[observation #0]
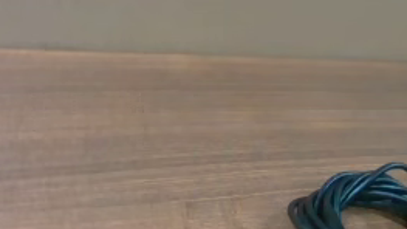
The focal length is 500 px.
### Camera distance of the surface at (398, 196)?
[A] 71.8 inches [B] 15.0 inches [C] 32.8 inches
[B] 15.0 inches

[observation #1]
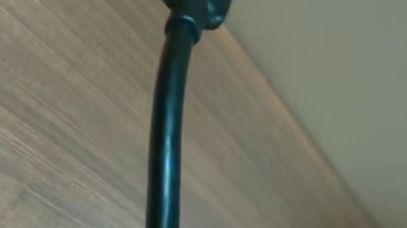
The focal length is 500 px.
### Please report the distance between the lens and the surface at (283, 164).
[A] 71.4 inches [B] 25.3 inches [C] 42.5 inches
[B] 25.3 inches

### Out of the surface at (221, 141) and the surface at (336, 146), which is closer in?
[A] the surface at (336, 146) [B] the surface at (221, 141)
[B] the surface at (221, 141)

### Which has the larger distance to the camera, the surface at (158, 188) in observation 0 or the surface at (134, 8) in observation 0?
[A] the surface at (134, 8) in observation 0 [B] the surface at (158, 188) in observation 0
[A] the surface at (134, 8) in observation 0

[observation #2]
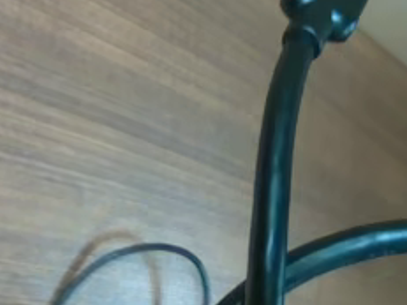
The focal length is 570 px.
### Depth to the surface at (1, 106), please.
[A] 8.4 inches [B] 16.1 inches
[B] 16.1 inches

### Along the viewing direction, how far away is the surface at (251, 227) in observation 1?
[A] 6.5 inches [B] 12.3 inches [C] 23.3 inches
[C] 23.3 inches

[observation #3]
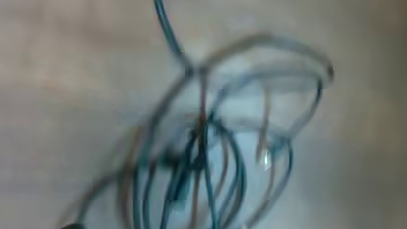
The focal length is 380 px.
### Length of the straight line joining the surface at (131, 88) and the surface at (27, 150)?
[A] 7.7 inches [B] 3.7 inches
[B] 3.7 inches

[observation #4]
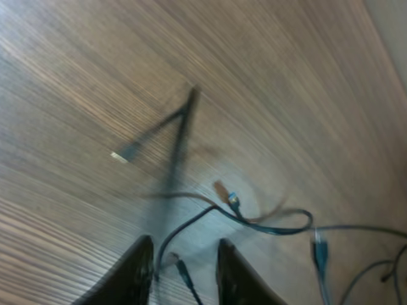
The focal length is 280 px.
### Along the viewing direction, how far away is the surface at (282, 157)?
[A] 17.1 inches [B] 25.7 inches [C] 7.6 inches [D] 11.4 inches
[A] 17.1 inches

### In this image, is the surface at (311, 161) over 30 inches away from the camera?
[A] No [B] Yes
[A] No

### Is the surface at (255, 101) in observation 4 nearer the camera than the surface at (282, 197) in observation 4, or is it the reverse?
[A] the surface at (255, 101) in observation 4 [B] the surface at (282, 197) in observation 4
[A] the surface at (255, 101) in observation 4

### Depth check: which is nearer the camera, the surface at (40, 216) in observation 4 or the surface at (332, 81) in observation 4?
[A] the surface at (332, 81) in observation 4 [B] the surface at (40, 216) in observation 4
[B] the surface at (40, 216) in observation 4

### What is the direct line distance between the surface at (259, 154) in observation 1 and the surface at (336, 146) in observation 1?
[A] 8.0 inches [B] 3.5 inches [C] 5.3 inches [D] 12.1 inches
[C] 5.3 inches

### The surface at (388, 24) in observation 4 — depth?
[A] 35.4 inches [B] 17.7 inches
[B] 17.7 inches

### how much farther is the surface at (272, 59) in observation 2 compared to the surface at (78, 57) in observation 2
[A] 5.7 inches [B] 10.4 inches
[A] 5.7 inches

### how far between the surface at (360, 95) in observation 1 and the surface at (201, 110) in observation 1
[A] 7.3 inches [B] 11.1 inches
[A] 7.3 inches

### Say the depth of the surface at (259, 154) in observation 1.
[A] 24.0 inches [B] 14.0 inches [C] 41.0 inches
[A] 24.0 inches

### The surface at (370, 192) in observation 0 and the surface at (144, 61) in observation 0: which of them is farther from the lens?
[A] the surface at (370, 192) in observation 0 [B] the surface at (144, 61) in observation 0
[B] the surface at (144, 61) in observation 0

